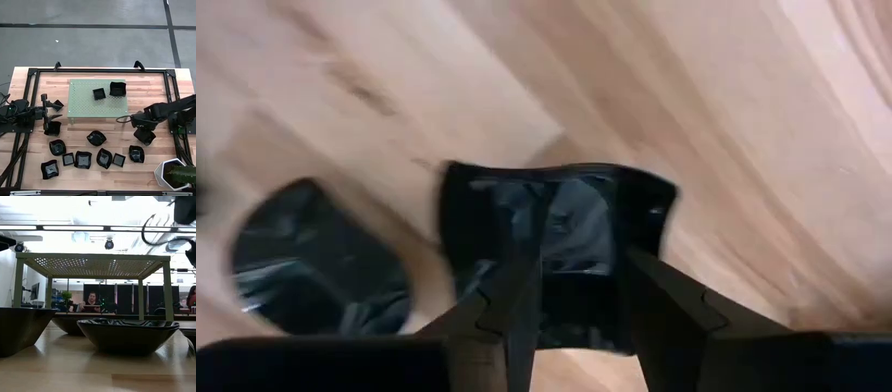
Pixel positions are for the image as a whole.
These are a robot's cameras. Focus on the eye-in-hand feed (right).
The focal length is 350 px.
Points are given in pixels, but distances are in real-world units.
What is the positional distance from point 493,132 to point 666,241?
0.095m

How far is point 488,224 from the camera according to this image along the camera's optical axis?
0.494 ft

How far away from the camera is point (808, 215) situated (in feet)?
0.512

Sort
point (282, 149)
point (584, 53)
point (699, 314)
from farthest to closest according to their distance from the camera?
point (282, 149)
point (584, 53)
point (699, 314)

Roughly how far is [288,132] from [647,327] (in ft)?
0.562

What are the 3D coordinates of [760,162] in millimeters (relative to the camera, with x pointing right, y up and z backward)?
(89, 14, -148)

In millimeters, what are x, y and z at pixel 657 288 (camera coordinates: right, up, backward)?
(23, -19, -75)

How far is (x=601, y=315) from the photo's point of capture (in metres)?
0.159

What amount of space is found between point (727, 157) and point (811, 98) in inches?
1.44

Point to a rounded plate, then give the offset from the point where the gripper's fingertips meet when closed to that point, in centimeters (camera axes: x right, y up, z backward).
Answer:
[310,272], offset (-12.7, -1.8, -6.1)

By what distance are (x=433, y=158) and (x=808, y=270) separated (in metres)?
0.185

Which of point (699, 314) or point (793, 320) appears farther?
point (793, 320)

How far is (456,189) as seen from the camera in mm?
156

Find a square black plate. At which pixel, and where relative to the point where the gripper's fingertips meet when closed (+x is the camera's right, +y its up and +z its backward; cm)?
(575, 235), offset (0.0, 0.2, -4.0)

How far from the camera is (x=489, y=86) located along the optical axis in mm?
144

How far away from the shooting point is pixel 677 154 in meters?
0.149

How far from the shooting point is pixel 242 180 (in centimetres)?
17.0

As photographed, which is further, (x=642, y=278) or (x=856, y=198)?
(x=856, y=198)

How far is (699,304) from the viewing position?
0.219 ft
